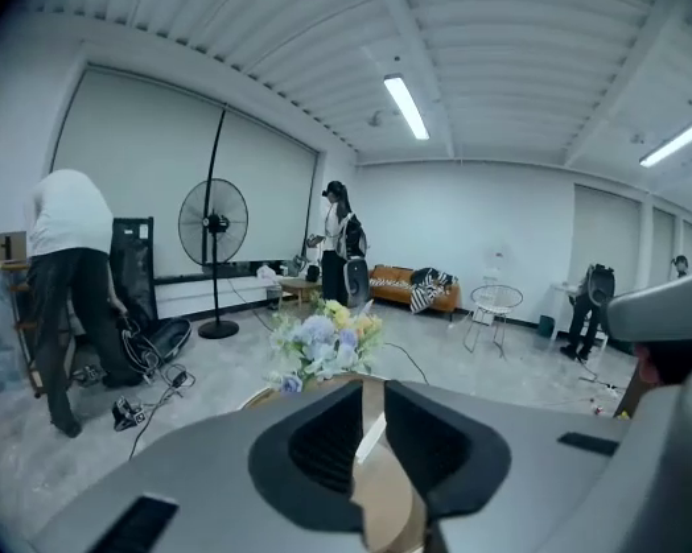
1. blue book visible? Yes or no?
no
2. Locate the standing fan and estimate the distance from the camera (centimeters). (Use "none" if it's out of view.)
(214, 226), 159 cm
